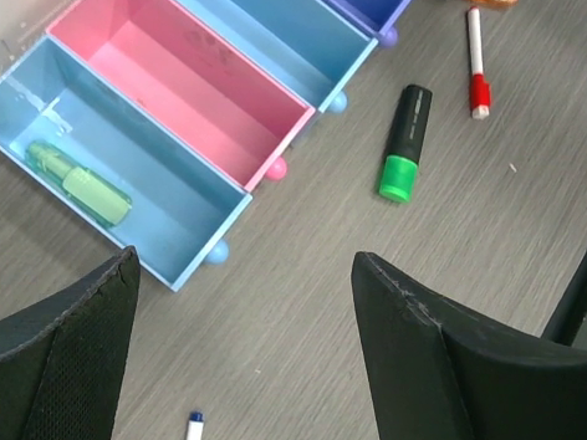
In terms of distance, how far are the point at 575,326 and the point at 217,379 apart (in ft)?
1.01

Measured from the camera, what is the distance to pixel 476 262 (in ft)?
1.38

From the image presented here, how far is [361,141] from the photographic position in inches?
16.31

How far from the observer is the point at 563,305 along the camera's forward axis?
44.0cm

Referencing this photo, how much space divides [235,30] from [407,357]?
1.178 ft

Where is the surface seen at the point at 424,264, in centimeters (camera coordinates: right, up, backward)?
(10.7, -3.6, -40.9)

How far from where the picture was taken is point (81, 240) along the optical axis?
0.34 metres

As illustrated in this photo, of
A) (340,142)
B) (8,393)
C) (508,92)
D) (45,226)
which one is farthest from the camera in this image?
(508,92)

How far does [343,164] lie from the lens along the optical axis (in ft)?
1.33

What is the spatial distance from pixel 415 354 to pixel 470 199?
36.0cm

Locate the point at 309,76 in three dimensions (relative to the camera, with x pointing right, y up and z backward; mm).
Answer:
(13, 122, -409)

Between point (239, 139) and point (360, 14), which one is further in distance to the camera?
point (360, 14)

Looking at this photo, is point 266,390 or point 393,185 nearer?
point 266,390

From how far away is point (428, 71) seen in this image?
0.44 metres

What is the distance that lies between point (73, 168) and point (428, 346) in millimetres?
310

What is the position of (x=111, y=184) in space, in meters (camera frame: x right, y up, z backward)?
(-0.132, 0.026, -0.346)

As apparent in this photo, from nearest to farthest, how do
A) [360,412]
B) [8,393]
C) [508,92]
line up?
[8,393]
[360,412]
[508,92]

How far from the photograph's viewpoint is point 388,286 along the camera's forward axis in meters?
0.12

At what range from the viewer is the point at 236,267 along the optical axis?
370 millimetres

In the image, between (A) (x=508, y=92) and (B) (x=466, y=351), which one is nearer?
(B) (x=466, y=351)

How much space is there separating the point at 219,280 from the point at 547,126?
0.34 metres

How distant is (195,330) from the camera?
354 mm

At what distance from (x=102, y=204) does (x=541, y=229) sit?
36.9 centimetres
